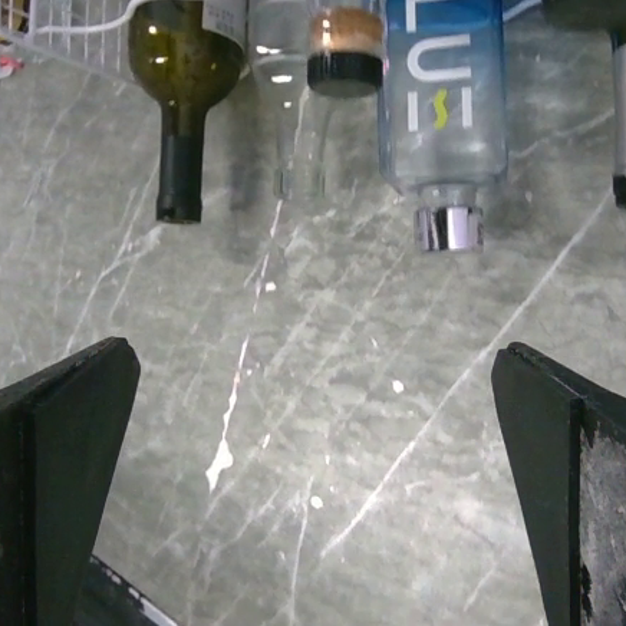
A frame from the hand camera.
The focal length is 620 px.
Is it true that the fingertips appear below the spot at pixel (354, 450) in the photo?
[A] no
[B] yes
[A] no

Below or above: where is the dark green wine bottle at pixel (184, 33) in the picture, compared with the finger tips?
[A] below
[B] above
[B] above

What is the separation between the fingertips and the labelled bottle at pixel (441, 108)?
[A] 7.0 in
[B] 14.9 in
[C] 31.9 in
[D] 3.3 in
[A] 7.0 in

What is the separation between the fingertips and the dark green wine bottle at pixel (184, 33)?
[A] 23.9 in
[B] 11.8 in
[B] 11.8 in

